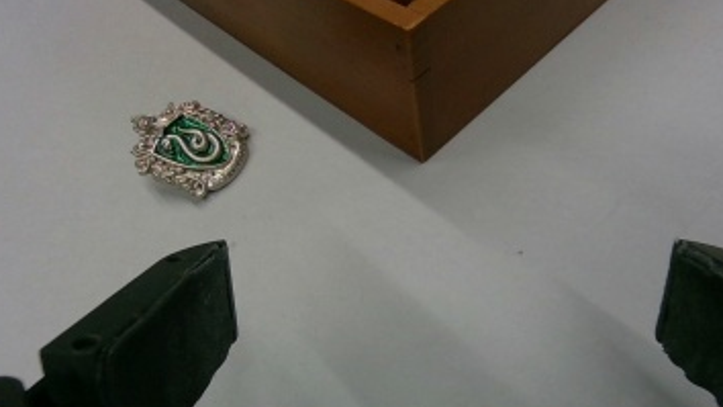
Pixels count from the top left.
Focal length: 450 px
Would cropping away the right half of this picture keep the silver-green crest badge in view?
Yes

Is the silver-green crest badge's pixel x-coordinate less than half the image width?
Yes

